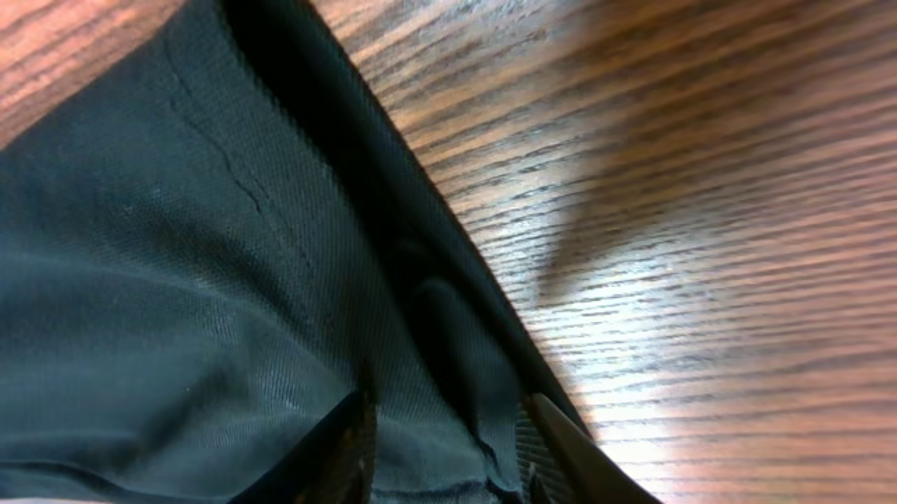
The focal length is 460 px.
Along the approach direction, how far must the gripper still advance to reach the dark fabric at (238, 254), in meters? Approx. 0.028 meters
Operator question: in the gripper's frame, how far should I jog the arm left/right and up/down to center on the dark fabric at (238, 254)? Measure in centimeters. 5.0 centimeters left and 2.4 centimeters up
